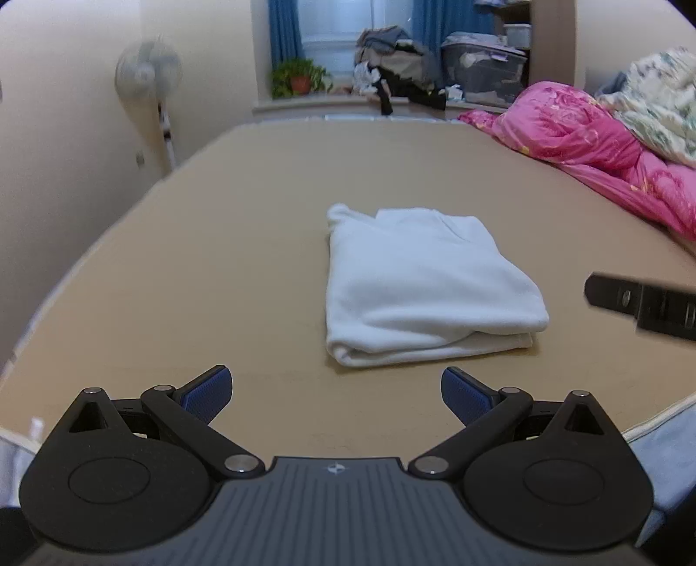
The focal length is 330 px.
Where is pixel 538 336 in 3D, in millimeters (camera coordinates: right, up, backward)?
(241, -58, -345)

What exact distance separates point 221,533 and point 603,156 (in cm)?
128.7

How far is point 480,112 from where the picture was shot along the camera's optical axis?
1.415 meters

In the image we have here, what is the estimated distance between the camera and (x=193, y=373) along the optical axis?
1.066 feet

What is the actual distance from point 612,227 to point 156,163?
244.4 cm

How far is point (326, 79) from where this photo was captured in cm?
207.8

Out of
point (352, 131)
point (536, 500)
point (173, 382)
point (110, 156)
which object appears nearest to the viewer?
point (536, 500)

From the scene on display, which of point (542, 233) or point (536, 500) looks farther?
point (542, 233)

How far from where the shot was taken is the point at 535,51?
1.497 meters

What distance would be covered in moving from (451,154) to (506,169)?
18.6cm

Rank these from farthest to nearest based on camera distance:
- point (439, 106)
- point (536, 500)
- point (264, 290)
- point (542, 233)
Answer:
point (439, 106)
point (542, 233)
point (264, 290)
point (536, 500)

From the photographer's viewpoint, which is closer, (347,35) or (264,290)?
(264,290)

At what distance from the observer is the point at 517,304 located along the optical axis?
0.328 meters

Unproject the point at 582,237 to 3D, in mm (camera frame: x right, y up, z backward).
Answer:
(511, 109, -546)

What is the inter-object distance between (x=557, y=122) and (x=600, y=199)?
15.23 inches

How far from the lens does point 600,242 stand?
0.537 meters

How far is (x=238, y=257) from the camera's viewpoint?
1.637 feet

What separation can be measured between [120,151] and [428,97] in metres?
2.010

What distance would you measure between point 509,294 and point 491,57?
7.181 feet

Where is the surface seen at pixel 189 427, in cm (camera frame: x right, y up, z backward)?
(-4.0, -3.6, -7.1)

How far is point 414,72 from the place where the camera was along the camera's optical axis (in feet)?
6.211

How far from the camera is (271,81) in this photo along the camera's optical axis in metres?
2.004

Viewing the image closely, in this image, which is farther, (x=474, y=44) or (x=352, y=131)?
(x=474, y=44)
